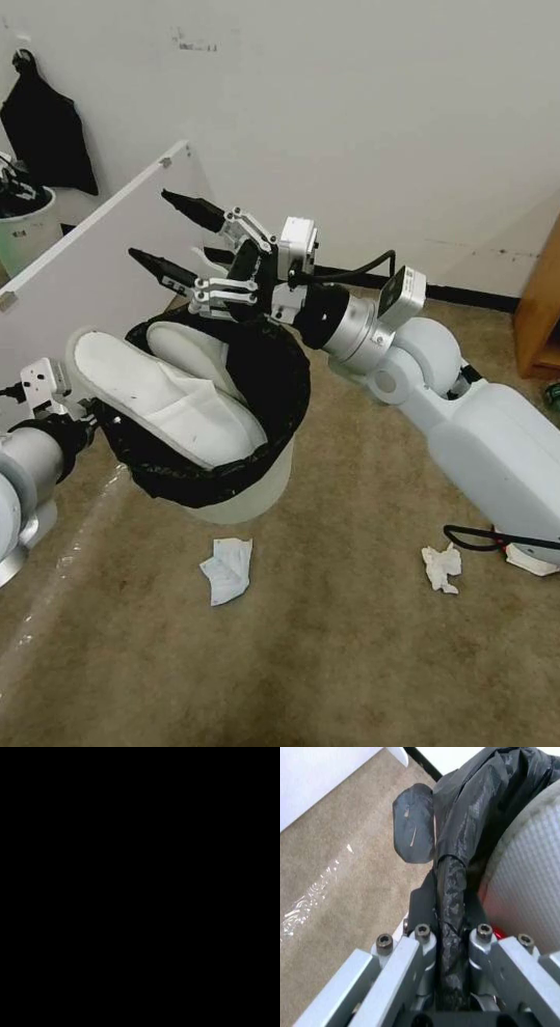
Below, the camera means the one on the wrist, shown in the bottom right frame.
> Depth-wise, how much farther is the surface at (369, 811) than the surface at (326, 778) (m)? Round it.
0.13
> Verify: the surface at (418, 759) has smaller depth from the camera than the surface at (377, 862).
No
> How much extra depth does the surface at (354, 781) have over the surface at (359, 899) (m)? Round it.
0.20
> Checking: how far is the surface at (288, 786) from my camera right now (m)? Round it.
0.52
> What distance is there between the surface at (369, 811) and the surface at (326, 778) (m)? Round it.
0.18
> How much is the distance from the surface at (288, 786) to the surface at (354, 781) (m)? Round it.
0.34
